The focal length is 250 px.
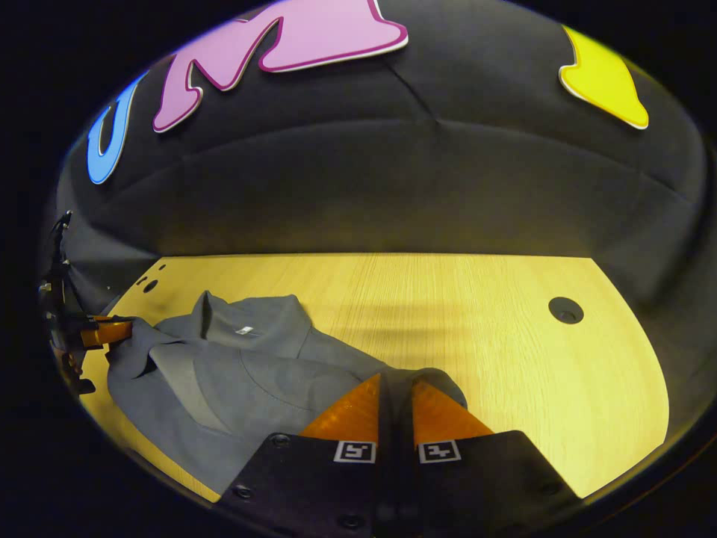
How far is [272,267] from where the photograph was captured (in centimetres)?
39.4

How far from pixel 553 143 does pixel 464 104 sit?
0.371 ft

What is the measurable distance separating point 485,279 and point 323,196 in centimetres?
24.9

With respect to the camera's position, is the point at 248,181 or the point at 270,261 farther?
the point at 270,261

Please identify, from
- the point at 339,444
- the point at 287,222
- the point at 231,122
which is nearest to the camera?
the point at 339,444

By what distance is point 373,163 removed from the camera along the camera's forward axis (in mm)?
240

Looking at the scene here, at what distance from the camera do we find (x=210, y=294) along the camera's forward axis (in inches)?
12.46

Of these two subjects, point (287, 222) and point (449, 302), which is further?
point (287, 222)

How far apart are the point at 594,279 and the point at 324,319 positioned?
418mm

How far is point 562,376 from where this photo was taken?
15.5 cm

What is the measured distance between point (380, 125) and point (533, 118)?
16.3 centimetres

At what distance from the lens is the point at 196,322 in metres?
0.28

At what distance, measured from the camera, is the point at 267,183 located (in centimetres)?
28.0

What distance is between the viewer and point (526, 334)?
21.2 centimetres

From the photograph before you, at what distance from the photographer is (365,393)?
0.12m

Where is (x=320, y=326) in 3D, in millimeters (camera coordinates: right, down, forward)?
(-46, 78, 278)

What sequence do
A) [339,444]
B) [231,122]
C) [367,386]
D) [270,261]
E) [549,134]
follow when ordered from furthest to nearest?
[270,261]
[231,122]
[549,134]
[367,386]
[339,444]

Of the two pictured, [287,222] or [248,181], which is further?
[287,222]

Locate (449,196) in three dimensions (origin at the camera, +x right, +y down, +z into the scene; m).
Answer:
(0.106, -0.100, 0.260)

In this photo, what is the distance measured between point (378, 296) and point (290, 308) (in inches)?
4.41

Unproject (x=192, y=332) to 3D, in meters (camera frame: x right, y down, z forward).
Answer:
(-0.239, 0.098, 0.268)

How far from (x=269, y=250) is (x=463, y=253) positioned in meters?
0.33

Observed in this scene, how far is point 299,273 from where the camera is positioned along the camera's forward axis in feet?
1.21
